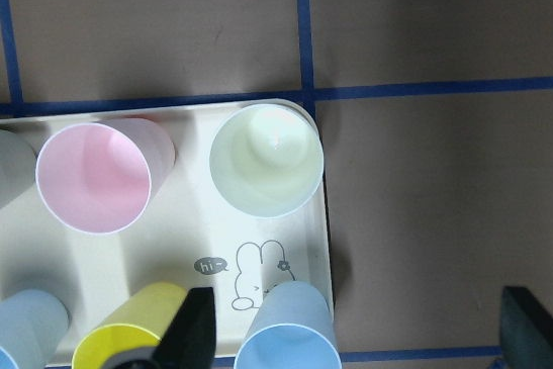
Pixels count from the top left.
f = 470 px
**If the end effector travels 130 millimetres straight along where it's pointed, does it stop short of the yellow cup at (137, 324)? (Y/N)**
Y

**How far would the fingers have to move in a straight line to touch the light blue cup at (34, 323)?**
approximately 339 millimetres

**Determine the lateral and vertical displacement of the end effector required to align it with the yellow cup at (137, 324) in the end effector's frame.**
left 147 millimetres, down 100 millimetres

